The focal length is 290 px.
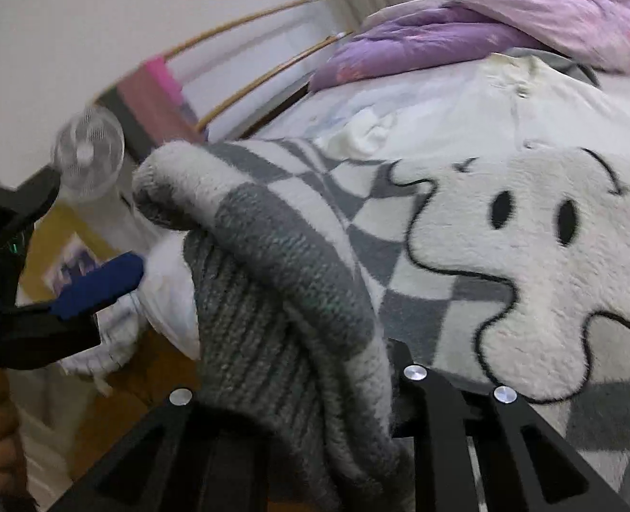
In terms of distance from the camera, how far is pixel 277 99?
1.866m

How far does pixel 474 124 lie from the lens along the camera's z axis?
32.4 cm

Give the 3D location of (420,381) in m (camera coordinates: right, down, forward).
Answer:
(0.029, 0.036, 0.074)

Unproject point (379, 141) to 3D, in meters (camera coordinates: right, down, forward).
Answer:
(0.100, -0.179, 0.427)

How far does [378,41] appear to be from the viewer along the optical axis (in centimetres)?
82.9

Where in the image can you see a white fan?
(90, 152)

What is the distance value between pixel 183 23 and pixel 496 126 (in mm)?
2071

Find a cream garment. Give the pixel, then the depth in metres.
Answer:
(505,99), 0.317 metres

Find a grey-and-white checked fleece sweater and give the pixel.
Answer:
[544, 246]

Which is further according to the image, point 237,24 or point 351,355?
point 237,24

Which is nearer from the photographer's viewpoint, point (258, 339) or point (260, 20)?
point (258, 339)

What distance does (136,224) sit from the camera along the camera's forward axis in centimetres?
128.9

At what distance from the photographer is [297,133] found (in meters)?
0.695

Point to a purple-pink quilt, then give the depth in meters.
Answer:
[529,27], 0.407 meters

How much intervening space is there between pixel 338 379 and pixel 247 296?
29mm

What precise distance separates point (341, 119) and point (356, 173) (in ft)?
1.459

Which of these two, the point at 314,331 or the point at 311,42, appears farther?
the point at 311,42

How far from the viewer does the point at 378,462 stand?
65mm

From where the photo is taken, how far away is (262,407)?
0.063 metres

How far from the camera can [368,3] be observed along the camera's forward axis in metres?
2.122

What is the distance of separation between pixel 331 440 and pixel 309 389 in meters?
0.017
